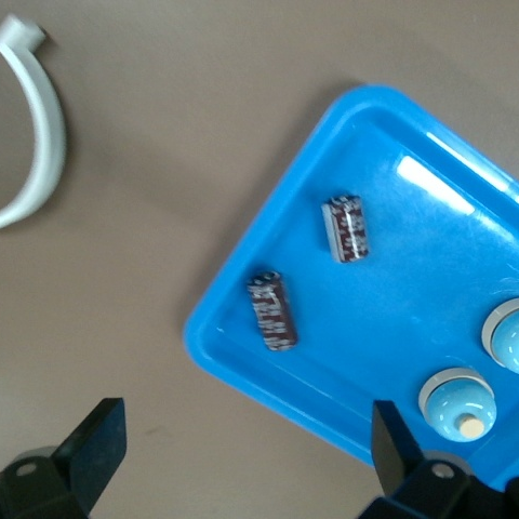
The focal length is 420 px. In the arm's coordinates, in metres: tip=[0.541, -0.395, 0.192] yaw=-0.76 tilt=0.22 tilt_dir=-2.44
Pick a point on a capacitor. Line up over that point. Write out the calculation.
Capacitor: pixel (265, 287)
Where the gripper would land: (267, 270)
Offset right in the picture ~ -0.001 m
Offset up in the picture ~ -0.008 m
Picture right, in the arm's axes = (cos(yaw), sin(yaw)) = (cos(-0.76), sin(-0.76)) = (0.725, -0.689)
Picture up, in the arm's axes = (-sin(yaw), cos(yaw)) = (0.689, 0.725)
Move = offset right * picture right + offset up * picture up = -0.001 * (0.725, -0.689) + (-0.008) * (0.689, 0.725) = (-0.006, -0.005) m
New position = tip + move = (0.541, -0.395) + (-0.006, -0.005) = (0.535, -0.400) m
Length of the move = sqrt((-0.006)**2 + (-0.005)**2) = 0.008 m
Lined up already (within 0.02 m)? 0.008 < 0.02, so yes
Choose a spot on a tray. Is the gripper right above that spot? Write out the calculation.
Tray: pixel (464, 240)
Where the gripper would land: (267, 270)
Offset right in the picture ~ 0.161 m
Offset up in the picture ~ 0.021 m
Picture right, in the arm's axes = (cos(yaw), sin(yaw)) = (cos(-0.76), sin(-0.76)) = (0.725, -0.689)
Picture up, in the arm's axes = (-sin(yaw), cos(yaw)) = (0.689, 0.725)
Move = offset right * picture right + offset up * picture up = 0.161 * (0.725, -0.689) + 0.021 * (0.689, 0.725) = (0.131, -0.096) m
New position = tip + move = (0.541, -0.395) + (0.131, -0.096) = (0.672, -0.491) m
Length of the move = sqrt(0.131**2 + (-0.096)**2) = 0.162 m
Lined up (within 0.02 m)? 0.162 >= 0.02, so no
